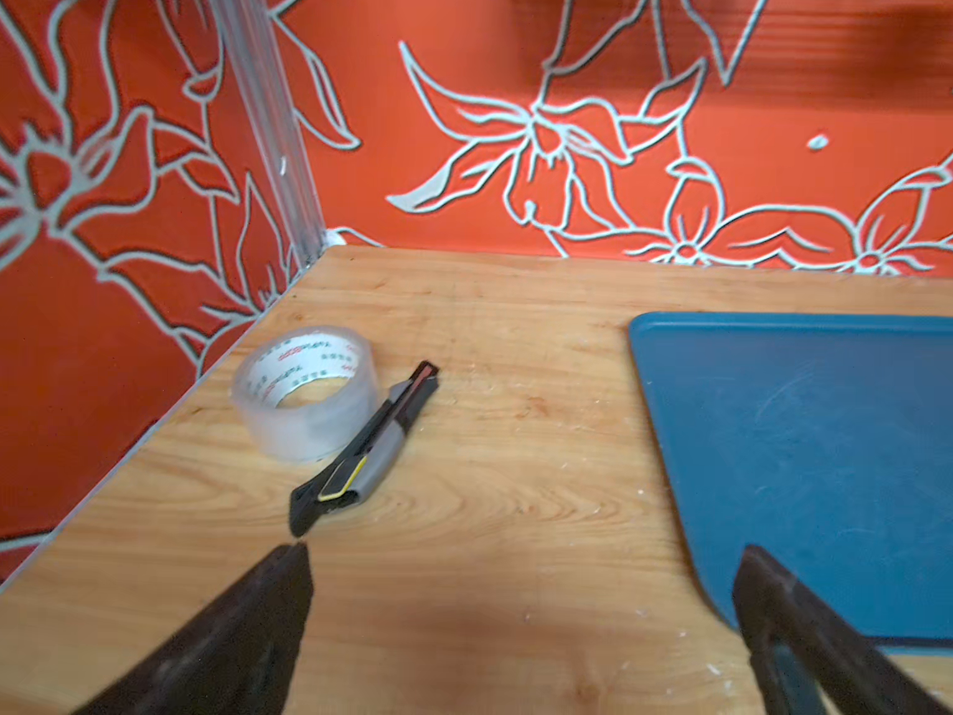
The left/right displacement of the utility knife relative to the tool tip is 0.10 meters to the left.
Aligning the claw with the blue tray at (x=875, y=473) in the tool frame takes 0.24 meters to the right and 0.12 meters down.
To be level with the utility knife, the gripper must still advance 0.16 meters.
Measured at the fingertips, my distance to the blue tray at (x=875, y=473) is 0.31 meters.
